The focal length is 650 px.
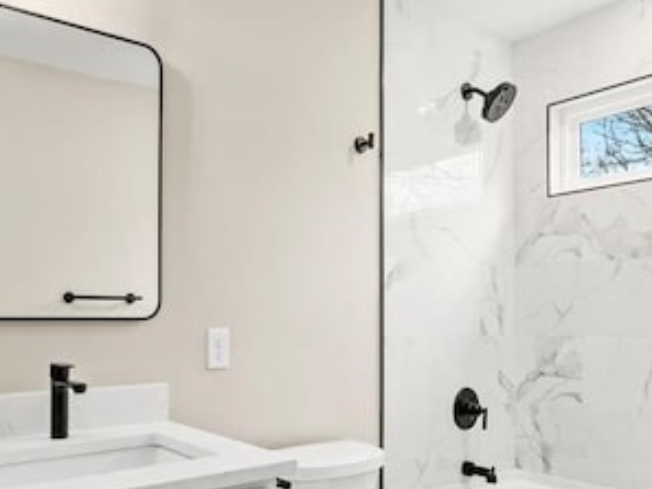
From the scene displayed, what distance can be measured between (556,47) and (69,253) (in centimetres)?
228

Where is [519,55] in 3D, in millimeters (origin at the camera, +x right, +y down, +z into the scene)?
(807, -794, 3122)

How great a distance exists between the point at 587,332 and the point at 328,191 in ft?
4.12

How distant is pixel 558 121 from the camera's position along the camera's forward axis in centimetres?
299

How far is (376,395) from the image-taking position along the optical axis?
232cm

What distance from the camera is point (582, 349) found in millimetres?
2749

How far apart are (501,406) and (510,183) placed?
97 centimetres

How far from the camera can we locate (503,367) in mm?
2897

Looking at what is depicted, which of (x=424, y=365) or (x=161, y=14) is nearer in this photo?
(x=161, y=14)

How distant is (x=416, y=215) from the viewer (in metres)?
2.55

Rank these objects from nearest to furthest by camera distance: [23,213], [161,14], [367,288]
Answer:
[23,213] → [161,14] → [367,288]

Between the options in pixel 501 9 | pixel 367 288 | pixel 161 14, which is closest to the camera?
pixel 161 14

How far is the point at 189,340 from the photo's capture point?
1798 millimetres

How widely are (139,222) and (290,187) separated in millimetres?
573

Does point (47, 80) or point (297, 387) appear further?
point (297, 387)

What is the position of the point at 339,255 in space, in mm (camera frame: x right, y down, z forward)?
(33, 46, 2251)

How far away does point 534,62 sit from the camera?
307 cm

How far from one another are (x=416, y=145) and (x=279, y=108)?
668 millimetres

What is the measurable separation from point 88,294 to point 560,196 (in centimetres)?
205

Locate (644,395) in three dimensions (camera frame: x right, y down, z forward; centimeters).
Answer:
(116, 58, 256)

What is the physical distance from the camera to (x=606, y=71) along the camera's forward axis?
284 cm

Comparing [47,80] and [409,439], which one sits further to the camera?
[409,439]

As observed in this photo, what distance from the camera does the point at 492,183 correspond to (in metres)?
2.94
